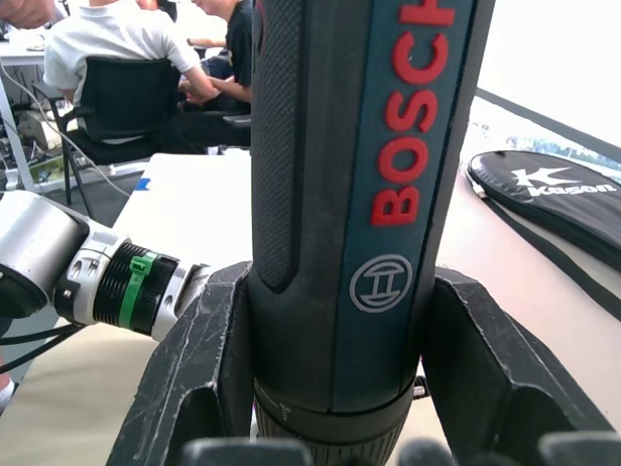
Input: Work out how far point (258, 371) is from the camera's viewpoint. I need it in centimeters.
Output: Close to 8 cm.
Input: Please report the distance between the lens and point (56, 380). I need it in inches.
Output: About 12 in.
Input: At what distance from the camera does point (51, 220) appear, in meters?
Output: Close to 0.26 m.
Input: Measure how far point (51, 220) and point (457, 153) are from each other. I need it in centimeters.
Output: 27 cm or so.
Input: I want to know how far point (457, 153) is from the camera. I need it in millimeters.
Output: I'd say 63 mm.
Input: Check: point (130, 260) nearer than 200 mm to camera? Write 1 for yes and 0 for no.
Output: 0
